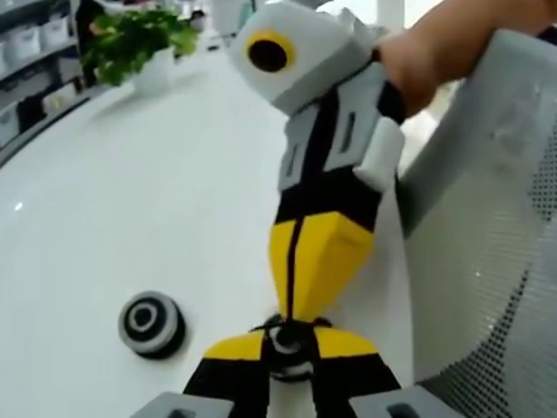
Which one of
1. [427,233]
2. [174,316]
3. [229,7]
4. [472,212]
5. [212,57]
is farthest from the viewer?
[229,7]

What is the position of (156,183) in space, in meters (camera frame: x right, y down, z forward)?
(-0.140, -0.030, 0.275)

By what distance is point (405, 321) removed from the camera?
13.7 cm

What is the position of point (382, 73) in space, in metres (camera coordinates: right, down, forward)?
(0.050, -0.066, 0.107)

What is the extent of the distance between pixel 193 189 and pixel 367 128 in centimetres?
20.1

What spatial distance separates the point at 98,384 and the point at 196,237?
0.14 meters

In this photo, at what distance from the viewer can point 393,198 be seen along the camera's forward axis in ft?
0.74

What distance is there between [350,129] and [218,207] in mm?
152

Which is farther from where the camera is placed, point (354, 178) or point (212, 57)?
point (212, 57)

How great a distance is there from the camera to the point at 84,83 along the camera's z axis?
1.81 m

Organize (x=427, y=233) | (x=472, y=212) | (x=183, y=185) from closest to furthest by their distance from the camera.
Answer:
(x=472, y=212), (x=427, y=233), (x=183, y=185)

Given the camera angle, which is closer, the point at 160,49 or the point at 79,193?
the point at 79,193

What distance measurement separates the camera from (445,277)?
16.4 centimetres

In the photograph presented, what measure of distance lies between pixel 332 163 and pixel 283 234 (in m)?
0.04

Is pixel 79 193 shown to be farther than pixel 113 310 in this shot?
Yes

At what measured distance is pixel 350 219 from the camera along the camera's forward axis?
4.13 inches

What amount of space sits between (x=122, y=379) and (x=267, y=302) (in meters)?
0.11

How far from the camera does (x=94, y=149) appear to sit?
402 millimetres

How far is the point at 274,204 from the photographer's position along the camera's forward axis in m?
0.23

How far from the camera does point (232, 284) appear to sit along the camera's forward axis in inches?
6.71

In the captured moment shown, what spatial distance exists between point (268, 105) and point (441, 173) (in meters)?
0.33

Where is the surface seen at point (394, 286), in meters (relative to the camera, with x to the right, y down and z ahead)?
(0.078, 0.052, 0.157)

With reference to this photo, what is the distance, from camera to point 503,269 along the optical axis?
0.390 ft
